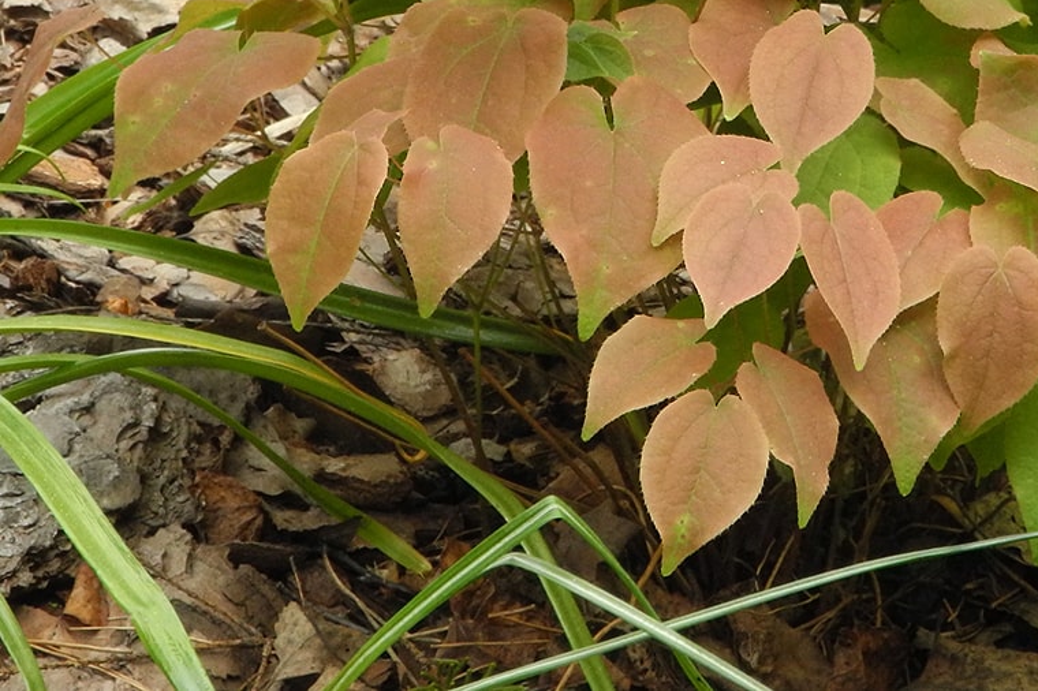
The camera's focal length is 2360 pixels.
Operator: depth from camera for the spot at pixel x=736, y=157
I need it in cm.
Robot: 81.8 cm
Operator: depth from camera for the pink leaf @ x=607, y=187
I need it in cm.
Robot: 81.3 cm
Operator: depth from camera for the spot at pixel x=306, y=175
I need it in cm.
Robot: 80.7 cm
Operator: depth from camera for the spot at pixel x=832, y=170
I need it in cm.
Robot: 85.7 cm
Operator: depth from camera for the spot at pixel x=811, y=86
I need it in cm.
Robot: 82.3 cm
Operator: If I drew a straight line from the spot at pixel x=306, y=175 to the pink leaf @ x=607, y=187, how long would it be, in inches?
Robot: 4.0 in
